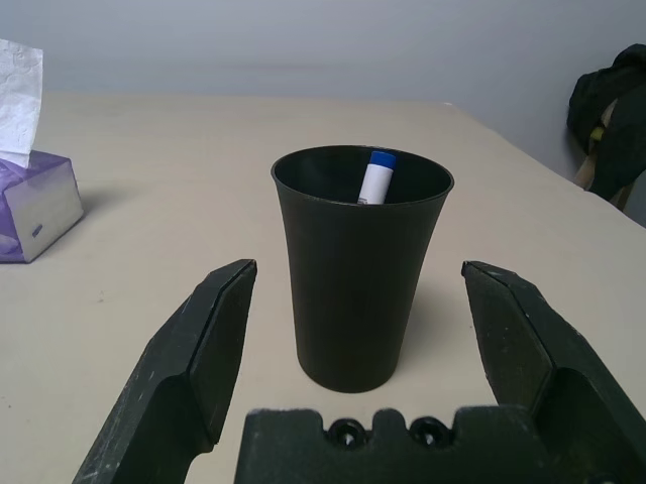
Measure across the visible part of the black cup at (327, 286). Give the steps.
Actual size ≈ 13.1 cm
Edges: (302, 368), (372, 147)
Apparent size = √((372 - 302)² + (368 - 147)²) = 232 px
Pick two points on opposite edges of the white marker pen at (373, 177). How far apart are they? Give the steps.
Actual size ≈ 1.3 cm
Edges: (365, 175), (389, 182)
Apparent size = √((389 - 365)² + (182 - 175)²) = 25 px
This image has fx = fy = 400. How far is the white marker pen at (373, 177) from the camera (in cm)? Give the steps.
Depth = focal length · actual size / apparent size = 400 · 1.3 / 25 = 20.8 cm
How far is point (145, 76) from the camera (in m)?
1.144
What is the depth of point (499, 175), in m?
0.552
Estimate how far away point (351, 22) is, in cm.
111.2
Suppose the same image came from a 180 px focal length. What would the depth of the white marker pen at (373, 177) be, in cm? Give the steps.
Depth = focal length · actual size / apparent size = 180 · 1.3 / 25 = 9.4 cm
